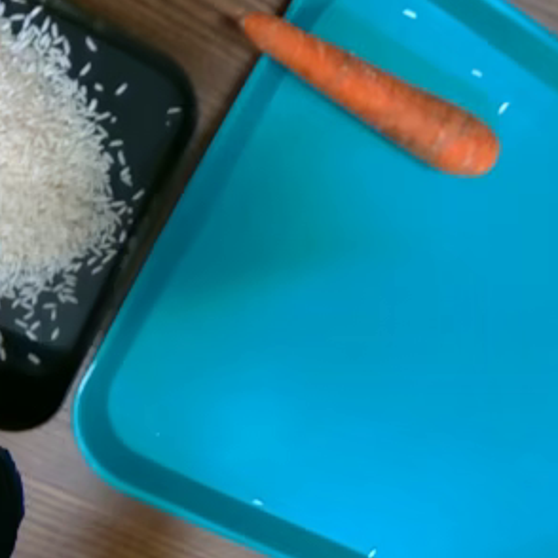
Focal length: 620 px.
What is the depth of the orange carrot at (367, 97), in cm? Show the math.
Physical size: about 12.2 cm
Opposite edges: (247, 37), (495, 161)
Size in pixels = sqrt((495 - 247)^2 + (161 - 37)^2) = 277 px
Depth = focal length * physical size / size in pixels = 620 * 12.2 / 277 = 27.3 cm
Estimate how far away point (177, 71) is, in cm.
28.0
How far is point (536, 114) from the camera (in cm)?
30.0
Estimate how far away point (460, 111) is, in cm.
27.5
